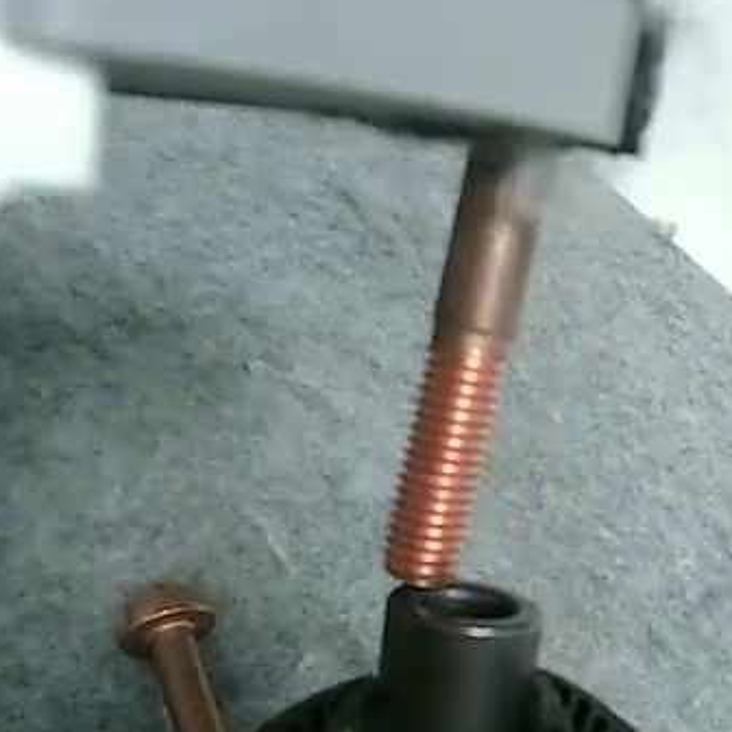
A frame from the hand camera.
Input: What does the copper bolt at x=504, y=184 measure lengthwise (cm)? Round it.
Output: around 5 cm
